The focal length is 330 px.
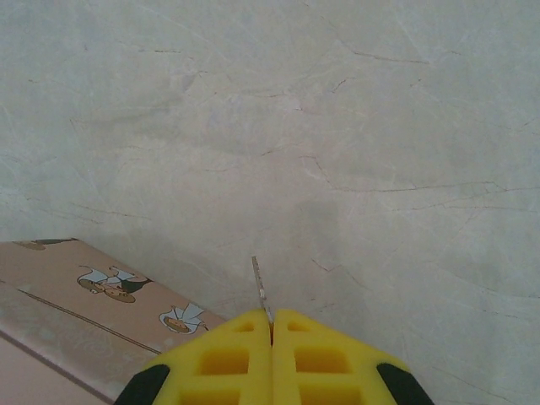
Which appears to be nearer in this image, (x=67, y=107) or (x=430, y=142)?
(x=430, y=142)

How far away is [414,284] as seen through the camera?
6.12 inches

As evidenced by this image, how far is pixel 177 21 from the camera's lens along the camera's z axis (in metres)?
0.18

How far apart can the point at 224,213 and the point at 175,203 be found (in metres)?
0.03

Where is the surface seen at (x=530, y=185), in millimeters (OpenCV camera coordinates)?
(122, -9, 152)

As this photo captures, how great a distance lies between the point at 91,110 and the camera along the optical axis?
0.594ft

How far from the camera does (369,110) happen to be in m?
0.16

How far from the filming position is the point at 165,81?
0.579 feet

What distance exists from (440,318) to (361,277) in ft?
0.13

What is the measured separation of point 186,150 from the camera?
0.567 ft

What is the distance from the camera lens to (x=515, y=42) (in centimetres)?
15.6

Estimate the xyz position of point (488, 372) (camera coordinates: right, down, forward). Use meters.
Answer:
(0.101, 0.077, 0.150)

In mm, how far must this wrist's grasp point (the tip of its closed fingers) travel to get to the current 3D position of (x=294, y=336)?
19

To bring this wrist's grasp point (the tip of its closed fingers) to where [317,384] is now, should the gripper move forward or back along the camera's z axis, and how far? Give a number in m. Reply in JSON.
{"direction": "back", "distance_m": 0.034}

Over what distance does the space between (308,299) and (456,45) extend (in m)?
0.14

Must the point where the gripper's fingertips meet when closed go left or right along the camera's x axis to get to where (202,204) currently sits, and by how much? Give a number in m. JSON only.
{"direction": "left", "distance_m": 0.034}

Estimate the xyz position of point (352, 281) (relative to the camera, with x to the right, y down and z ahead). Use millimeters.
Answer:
(41, 37, 159)

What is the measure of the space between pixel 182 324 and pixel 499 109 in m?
0.17

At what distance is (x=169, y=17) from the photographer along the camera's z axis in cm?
17.9

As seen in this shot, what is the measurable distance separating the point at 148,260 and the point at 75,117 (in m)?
0.09

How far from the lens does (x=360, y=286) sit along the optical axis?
158 mm

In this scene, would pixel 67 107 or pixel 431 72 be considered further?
pixel 67 107

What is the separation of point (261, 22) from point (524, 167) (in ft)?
0.48

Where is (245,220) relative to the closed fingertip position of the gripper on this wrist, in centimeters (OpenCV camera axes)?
(-1.2, -2.7, 7.4)
